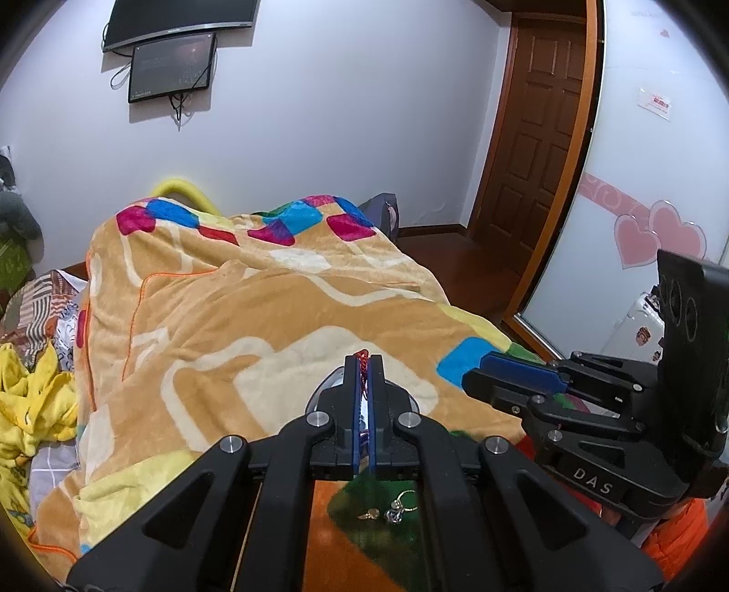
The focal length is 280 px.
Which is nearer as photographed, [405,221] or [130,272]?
[130,272]

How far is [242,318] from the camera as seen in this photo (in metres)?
0.31

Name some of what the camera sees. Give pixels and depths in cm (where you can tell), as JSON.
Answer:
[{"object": "door", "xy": [538, 160], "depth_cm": 143.5}, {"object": "red cord bracelet", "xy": [363, 356]}, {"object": "box", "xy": [332, 379]}]

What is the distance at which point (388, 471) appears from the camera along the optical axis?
66 mm

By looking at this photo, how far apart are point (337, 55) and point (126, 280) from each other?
1.37m

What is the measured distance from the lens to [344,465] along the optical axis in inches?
2.58

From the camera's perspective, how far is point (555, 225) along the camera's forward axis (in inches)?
36.72

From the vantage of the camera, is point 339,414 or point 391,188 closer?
point 339,414

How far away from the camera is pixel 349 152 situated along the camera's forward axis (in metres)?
1.42

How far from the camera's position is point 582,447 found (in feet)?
0.24

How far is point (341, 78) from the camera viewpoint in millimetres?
1117

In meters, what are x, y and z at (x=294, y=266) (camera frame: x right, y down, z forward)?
(-0.150, -0.059, 0.580)

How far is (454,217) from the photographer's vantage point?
2.17 m

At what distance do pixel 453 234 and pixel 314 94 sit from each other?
61.52 inches

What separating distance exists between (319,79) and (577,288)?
152.9 cm

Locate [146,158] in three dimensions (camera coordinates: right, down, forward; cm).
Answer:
(-100.3, -62.3, 88.2)

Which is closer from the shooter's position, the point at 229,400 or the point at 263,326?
the point at 229,400

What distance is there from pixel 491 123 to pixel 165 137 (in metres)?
2.08
